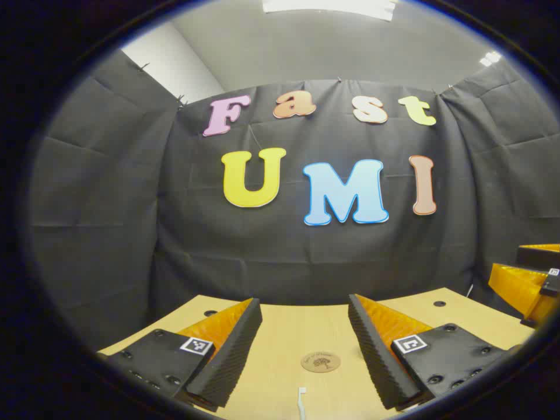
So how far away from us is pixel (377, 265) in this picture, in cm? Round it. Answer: I'd estimate 74 cm.
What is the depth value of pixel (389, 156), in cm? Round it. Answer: Roughly 81 cm from the viewpoint.
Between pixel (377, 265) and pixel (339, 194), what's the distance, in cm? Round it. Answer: Approximately 43 cm.
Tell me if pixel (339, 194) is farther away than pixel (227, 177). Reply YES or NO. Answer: NO
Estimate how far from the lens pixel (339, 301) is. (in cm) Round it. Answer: Its depth is about 76 cm.
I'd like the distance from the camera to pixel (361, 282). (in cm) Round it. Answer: About 75 cm.
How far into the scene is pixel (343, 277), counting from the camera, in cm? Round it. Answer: It's 77 cm away.
